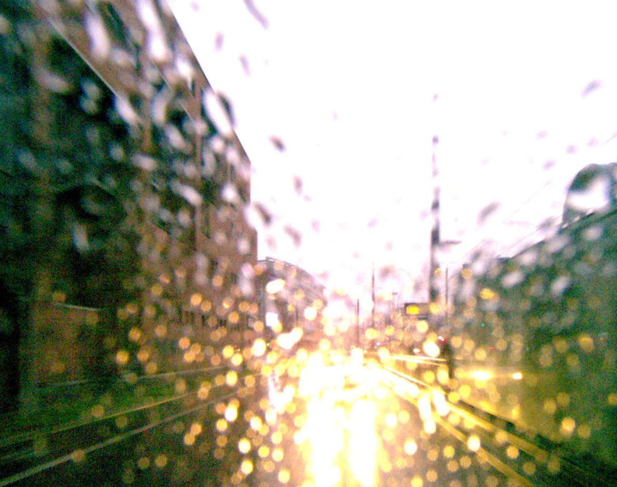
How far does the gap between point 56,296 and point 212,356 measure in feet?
57.5

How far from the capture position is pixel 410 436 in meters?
8.20

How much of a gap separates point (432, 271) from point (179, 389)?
11.4 m

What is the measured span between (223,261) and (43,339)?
23.7 m

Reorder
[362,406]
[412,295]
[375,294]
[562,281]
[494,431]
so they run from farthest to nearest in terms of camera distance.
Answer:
[375,294] → [412,295] → [362,406] → [494,431] → [562,281]

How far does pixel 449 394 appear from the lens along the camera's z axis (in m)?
12.8

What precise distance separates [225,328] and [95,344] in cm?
1835

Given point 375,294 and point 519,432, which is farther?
point 375,294

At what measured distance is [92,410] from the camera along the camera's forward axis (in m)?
13.1

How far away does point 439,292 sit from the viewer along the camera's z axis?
15.2 metres

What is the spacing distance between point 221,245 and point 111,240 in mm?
14565

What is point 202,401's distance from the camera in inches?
1254

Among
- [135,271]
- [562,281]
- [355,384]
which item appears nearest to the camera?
[562,281]

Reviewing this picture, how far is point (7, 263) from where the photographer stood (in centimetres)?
1169

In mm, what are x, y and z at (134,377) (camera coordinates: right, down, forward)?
(-8535, 6637, 23353)

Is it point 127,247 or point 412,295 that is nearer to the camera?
point 412,295

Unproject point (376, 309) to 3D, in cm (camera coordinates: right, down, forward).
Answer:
(655, 623, 4477)

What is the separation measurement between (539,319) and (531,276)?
60 centimetres

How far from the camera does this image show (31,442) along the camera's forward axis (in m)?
9.10

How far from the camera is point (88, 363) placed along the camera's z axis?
20746 millimetres

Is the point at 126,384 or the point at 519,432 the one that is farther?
the point at 126,384

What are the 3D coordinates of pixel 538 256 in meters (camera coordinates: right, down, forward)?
(3.13, 0.17, 6.37)

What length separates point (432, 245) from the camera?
15777mm
